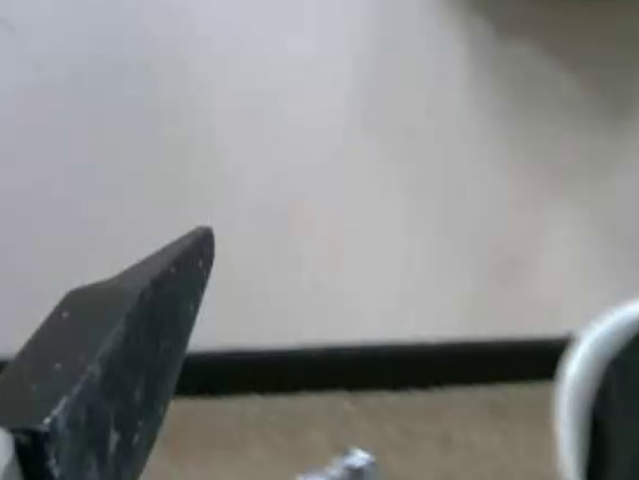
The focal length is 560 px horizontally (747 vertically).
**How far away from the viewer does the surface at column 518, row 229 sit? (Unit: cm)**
65.1 cm.

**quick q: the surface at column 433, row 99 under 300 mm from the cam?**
No.

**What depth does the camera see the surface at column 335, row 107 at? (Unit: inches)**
24.0 in.

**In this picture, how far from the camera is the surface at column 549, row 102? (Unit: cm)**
59.5 cm.

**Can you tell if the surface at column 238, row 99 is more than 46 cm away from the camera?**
Yes.

